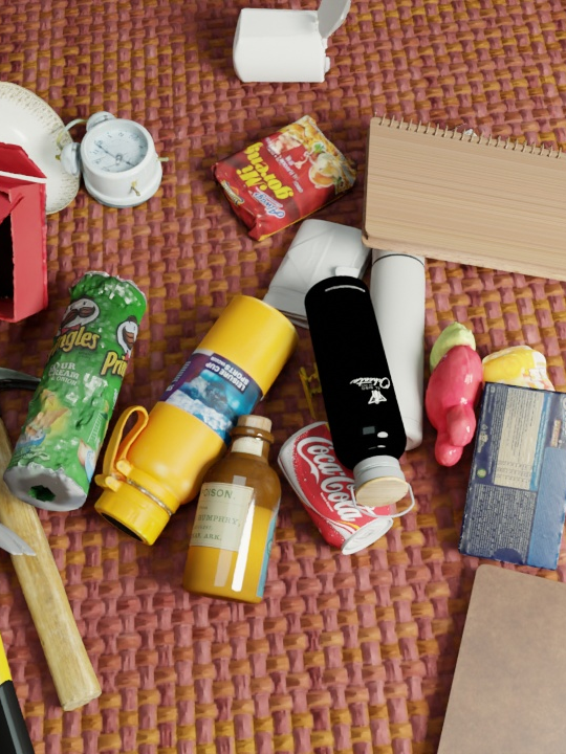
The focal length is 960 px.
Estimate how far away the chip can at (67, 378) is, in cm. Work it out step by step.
Edges: (113, 275), (36, 507)
Actual size across the view ≈ 21.9 cm
Size in the image = √((113 − 36)² + (507 − 275)²) = 244 px
Depth = focal length × actual size / size in the image = 960 × 21.9 / 244 = 86.2 cm
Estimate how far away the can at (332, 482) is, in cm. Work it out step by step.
Edges: (290, 435), (371, 544)
Actual size across the view ≈ 11.7 cm
Size in the image = √((371 − 290)² + (544 − 435)²) = 136 px
Depth = focal length × actual size / size in the image = 960 × 11.7 / 136 = 82.6 cm
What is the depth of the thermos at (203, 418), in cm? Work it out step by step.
Edges: (265, 302), (109, 522)
Actual size across the view ≈ 24.0 cm
Size in the image = √((265 − 109)² + (522 − 302)²) = 270 px
Depth = focal length × actual size / size in the image = 960 × 24.0 / 270 = 85.3 cm
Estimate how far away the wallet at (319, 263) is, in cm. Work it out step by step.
Edges: (344, 224), (293, 323)
Actual size across the view ≈ 11.0 cm
Size in the image = √((344 − 293)² + (323 − 224)²) = 111 px
Depth = focal length × actual size / size in the image = 960 × 11.0 / 111 = 95.1 cm
